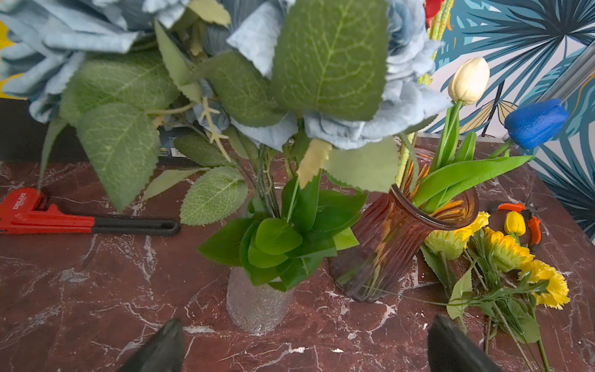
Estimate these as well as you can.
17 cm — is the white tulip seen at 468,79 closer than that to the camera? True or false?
False
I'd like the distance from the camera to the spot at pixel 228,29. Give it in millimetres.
102 mm, roughly.
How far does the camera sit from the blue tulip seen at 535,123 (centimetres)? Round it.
About 23 cm.
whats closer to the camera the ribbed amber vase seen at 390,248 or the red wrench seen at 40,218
The ribbed amber vase is closer to the camera.
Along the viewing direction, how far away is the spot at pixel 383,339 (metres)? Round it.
Looks like 0.40 m.
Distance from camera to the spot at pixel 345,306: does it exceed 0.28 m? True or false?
True
